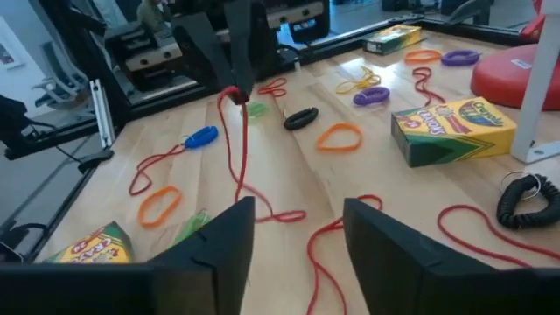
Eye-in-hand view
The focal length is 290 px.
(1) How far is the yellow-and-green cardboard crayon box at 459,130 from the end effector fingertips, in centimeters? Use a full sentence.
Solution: Measured at the fingertips, my distance to the yellow-and-green cardboard crayon box at 459,130 is 23.6 centimeters.
